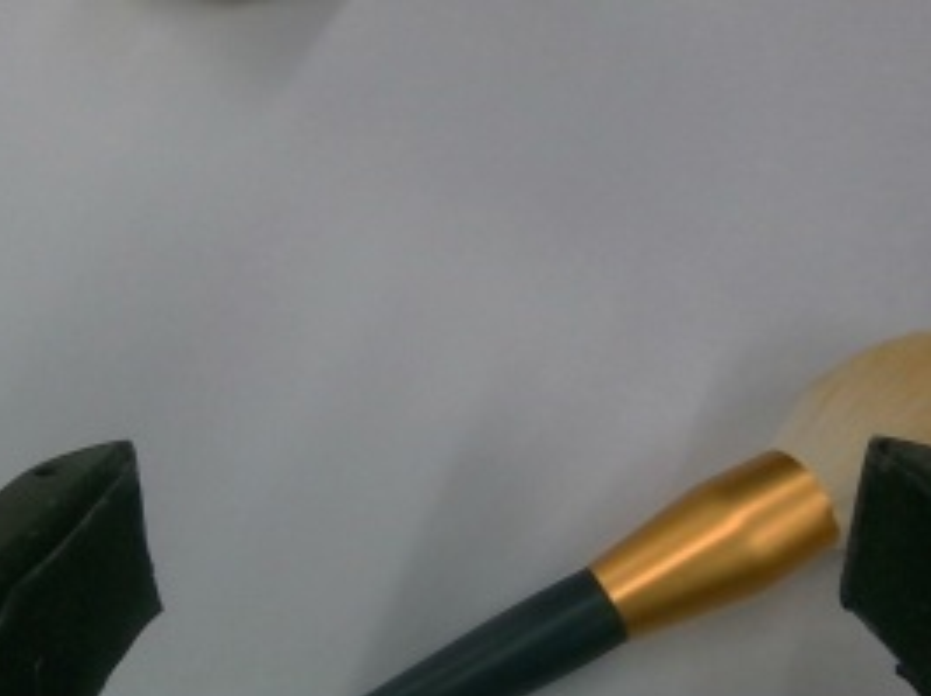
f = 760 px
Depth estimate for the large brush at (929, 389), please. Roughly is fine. 14 centimeters
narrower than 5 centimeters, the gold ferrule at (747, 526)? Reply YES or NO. YES
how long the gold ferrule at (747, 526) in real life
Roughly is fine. 5 centimeters
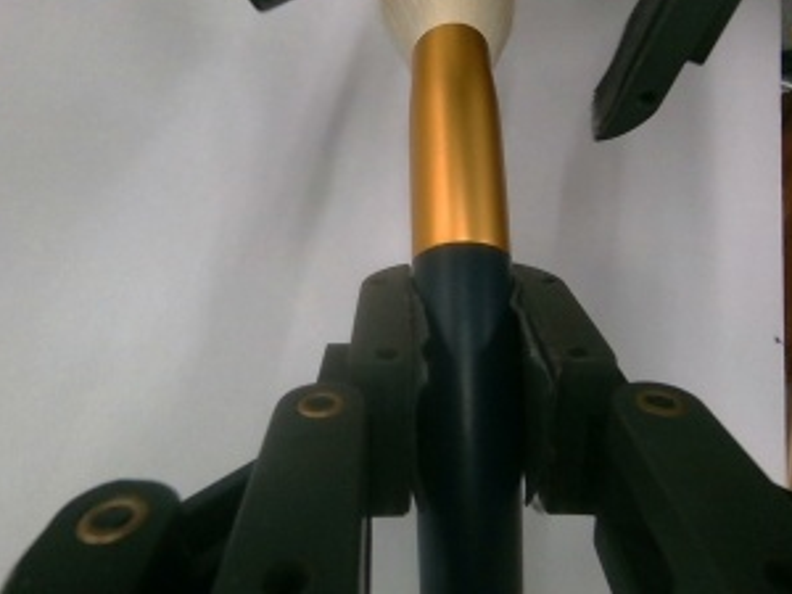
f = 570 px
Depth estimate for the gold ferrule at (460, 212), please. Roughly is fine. 8 centimeters
